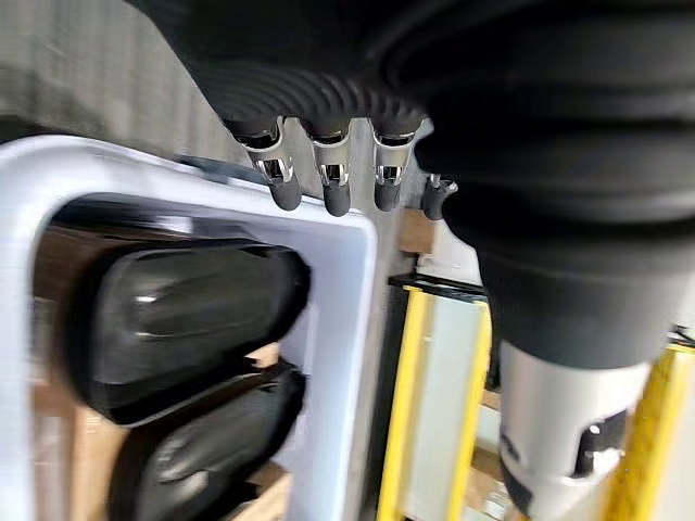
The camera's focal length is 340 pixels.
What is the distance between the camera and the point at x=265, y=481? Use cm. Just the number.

42.4

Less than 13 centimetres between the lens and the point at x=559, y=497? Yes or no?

yes

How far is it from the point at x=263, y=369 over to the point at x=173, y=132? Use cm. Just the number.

50.7

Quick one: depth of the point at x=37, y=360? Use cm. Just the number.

21.4

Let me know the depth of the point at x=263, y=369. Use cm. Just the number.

38.4

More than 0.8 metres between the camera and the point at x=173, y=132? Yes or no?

no

